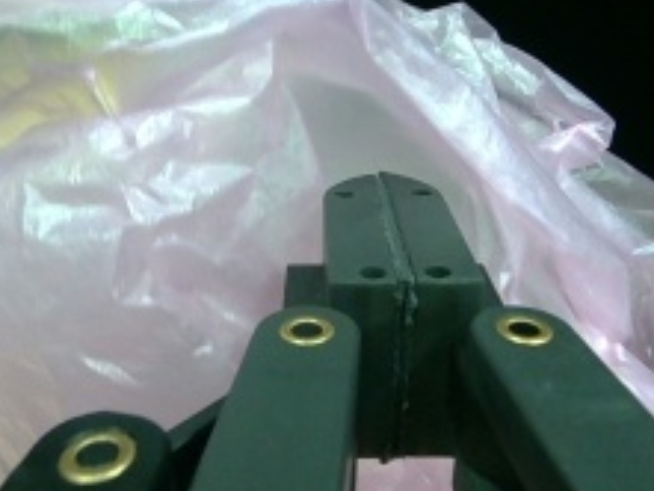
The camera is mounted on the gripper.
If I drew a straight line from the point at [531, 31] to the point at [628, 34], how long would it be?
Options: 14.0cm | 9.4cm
14.0cm
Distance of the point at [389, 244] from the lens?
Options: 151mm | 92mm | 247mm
92mm
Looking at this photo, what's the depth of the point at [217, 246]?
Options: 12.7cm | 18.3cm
12.7cm
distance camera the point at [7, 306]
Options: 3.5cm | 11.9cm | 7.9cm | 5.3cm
11.9cm
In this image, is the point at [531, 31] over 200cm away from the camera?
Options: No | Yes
No
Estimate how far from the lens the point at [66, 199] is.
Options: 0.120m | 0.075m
0.120m
